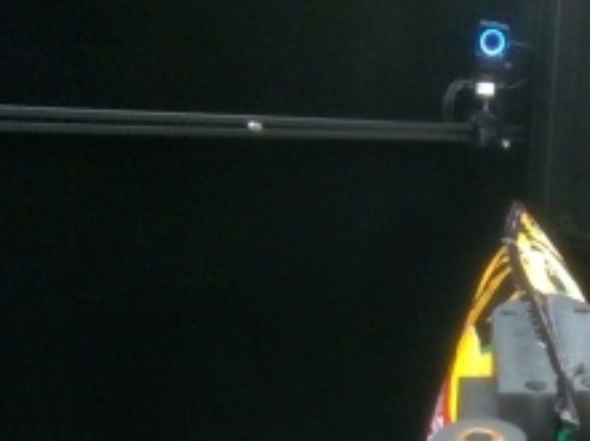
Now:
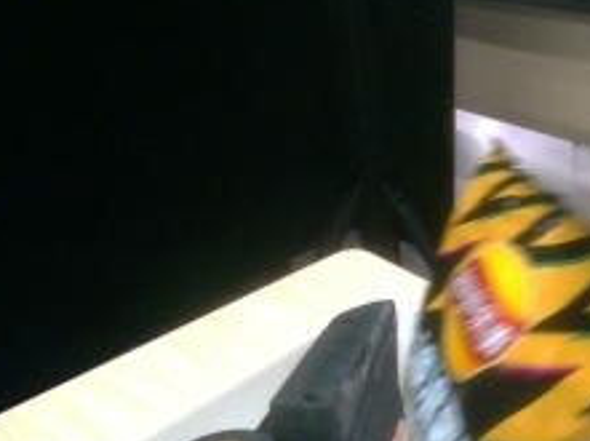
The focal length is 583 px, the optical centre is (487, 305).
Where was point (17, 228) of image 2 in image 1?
[258, 405]
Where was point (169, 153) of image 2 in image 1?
[379, 358]
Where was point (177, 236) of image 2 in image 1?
[366, 425]
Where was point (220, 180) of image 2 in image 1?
[410, 383]
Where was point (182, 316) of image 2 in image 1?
out of view
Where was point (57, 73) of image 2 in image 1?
[322, 295]
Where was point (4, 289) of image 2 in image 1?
out of view
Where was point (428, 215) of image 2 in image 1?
hidden
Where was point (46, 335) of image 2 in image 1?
out of view
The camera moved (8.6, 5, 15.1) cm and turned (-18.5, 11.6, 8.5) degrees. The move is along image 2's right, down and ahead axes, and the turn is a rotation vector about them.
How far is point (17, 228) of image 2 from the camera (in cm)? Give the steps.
Same point in image 1: (258, 405)
Lens distortion: too large to triangulate
Depth ≈ 101.1 cm
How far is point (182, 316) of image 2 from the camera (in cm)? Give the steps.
Same point in image 1: out of view, so can't triangulate
Depth ≈ 133.4 cm
